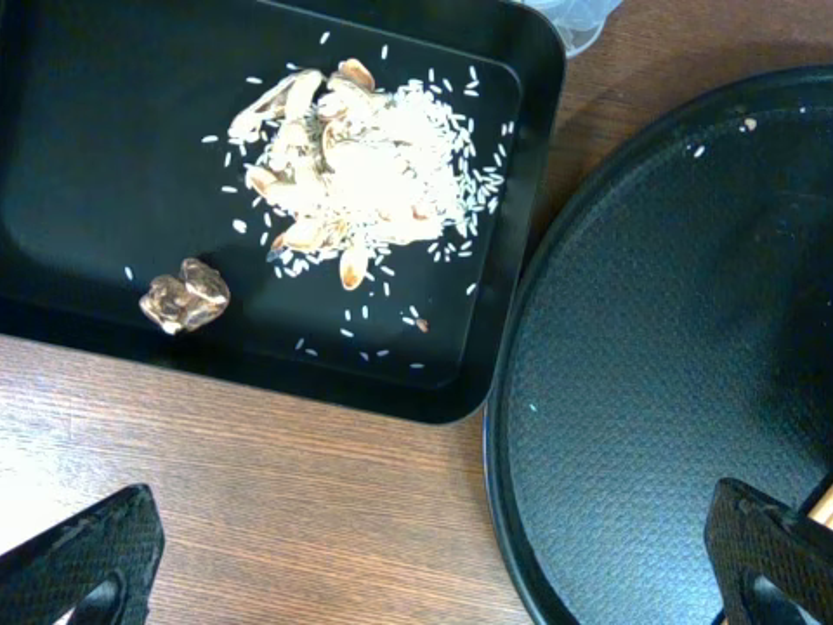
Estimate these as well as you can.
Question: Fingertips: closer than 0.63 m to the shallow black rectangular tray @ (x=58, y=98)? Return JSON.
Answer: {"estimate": true}

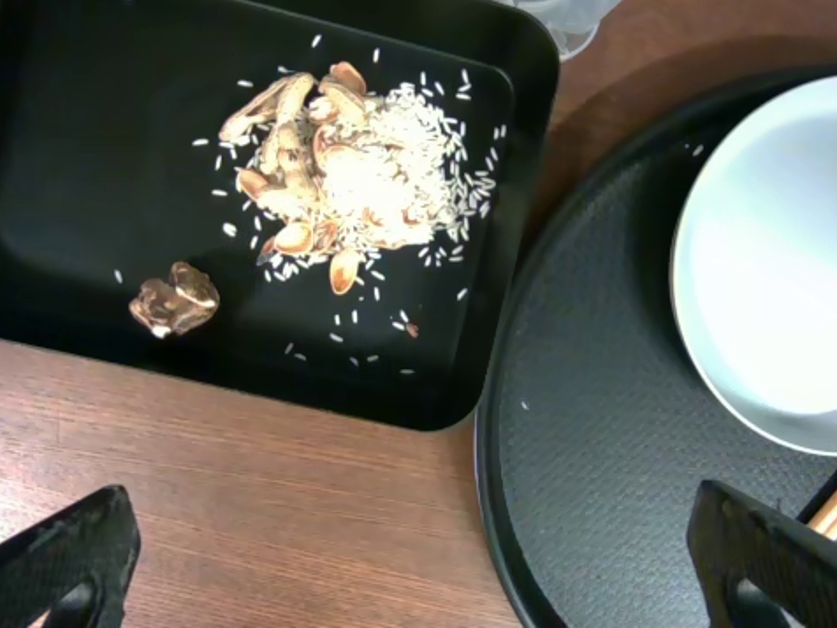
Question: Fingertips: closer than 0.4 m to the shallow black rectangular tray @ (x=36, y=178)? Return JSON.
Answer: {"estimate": true}

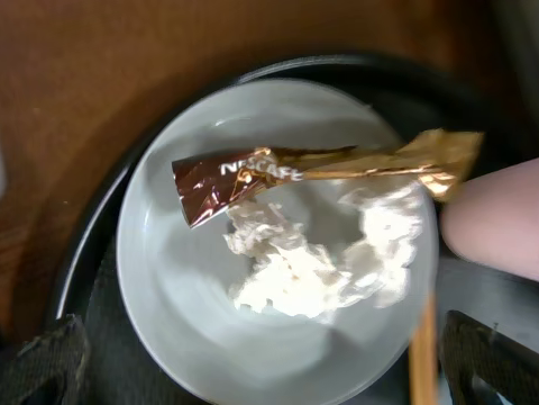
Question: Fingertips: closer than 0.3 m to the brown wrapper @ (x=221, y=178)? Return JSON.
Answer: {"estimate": true}

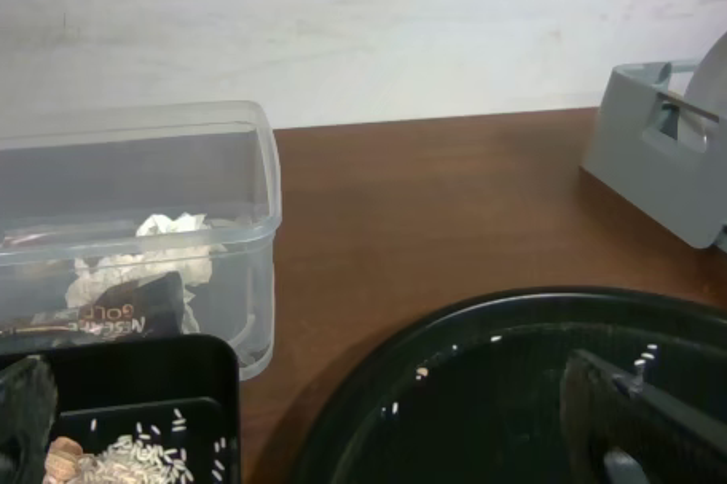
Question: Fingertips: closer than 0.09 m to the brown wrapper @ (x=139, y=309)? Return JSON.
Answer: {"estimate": false}

